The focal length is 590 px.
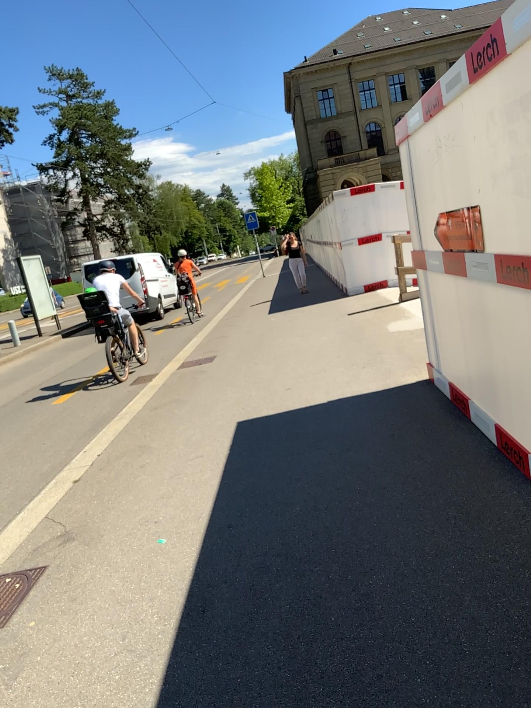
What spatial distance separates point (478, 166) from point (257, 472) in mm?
2214

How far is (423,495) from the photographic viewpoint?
306 centimetres

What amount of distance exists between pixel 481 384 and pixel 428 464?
573 mm

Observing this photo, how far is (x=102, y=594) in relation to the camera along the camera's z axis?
278 centimetres

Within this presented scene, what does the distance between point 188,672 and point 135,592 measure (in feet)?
2.22

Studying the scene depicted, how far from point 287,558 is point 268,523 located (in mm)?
401

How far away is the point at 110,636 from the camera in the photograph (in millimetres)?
2438

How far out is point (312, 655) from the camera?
208 cm

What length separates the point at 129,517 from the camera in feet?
11.9

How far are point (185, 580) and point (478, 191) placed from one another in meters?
2.37

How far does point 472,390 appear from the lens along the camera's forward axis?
369 cm

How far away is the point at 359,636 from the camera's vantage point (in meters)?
2.12

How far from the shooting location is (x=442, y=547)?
2.56 m

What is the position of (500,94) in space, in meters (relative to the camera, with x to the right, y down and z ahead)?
(0.97, -1.07, 2.47)

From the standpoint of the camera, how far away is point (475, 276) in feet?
10.5

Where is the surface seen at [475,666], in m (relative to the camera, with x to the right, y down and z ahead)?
(0.66, 0.99, 1.87)

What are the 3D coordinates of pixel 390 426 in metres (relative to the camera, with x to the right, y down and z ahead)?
(0.87, 0.52, 4.19)

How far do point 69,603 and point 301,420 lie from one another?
2.37 metres
